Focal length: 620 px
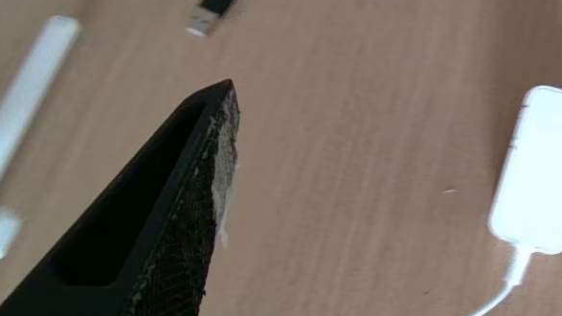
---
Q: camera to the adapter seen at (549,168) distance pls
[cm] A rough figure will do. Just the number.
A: 20
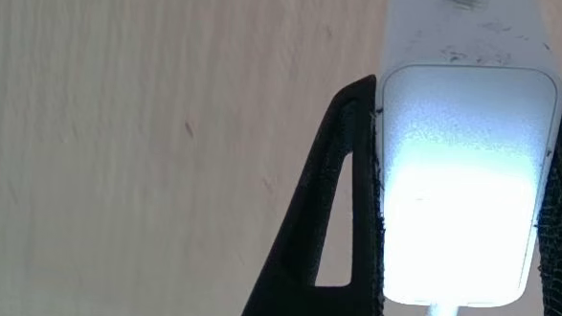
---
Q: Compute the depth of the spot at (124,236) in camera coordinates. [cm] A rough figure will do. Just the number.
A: 30
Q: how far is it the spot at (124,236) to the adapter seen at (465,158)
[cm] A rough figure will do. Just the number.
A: 23
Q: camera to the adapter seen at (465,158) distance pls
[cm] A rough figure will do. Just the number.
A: 10
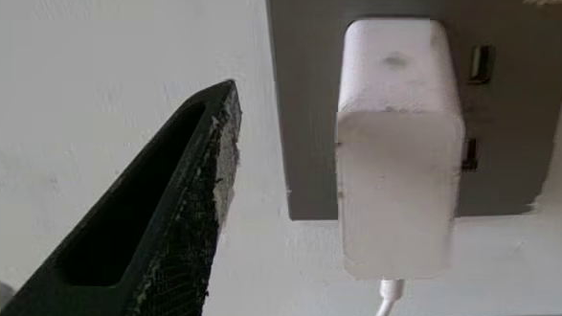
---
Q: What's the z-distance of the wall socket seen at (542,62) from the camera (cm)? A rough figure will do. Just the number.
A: 17
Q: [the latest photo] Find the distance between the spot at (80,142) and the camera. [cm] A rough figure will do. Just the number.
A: 22
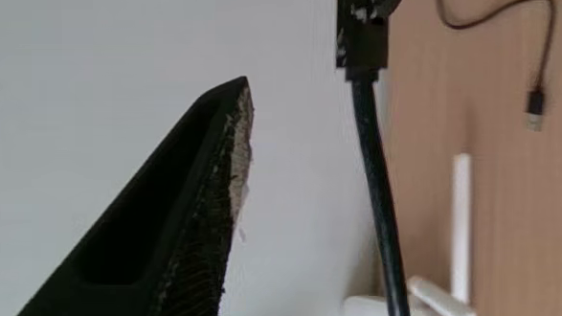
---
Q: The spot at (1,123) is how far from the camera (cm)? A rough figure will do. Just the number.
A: 46
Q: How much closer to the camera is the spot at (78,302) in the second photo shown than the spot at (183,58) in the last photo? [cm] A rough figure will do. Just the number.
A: 20
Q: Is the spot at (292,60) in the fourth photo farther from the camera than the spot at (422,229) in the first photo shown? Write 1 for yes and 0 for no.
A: 1
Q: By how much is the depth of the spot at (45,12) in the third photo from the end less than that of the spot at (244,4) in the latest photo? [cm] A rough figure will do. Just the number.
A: 25
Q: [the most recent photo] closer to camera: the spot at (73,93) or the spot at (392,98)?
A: spot at (73,93)
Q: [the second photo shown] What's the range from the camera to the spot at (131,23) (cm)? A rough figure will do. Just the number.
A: 28
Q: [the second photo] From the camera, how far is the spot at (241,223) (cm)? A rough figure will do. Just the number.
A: 29
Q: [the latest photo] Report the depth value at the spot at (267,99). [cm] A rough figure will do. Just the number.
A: 55
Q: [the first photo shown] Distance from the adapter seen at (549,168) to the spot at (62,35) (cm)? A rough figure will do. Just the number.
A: 23
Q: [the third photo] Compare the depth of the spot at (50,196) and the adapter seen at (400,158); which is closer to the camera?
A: adapter seen at (400,158)
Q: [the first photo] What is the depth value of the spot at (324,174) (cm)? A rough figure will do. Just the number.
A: 27
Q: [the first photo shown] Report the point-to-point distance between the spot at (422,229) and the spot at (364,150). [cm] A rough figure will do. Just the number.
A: 4
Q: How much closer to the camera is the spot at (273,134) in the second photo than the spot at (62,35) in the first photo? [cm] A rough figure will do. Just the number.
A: 4
